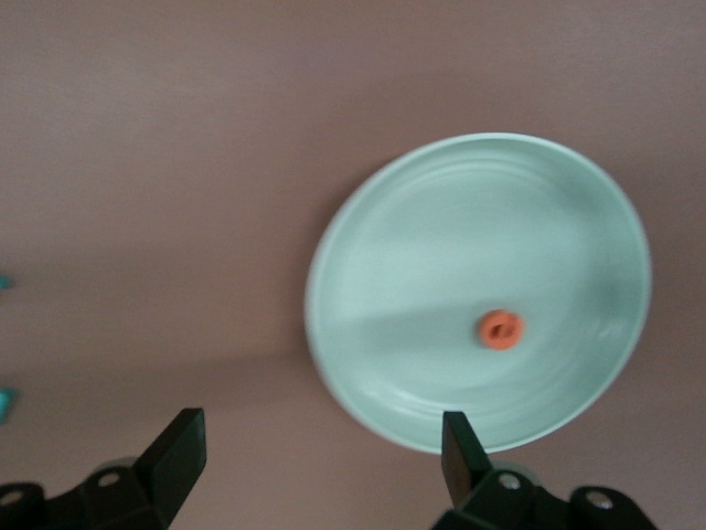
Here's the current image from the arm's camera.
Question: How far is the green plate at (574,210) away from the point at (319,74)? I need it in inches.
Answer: Best guess: 6.5 inches.

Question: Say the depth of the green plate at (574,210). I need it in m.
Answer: It's about 0.249 metres away.

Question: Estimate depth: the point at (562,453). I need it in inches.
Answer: I'd say 12.1 inches.

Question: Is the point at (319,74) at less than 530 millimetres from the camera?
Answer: yes

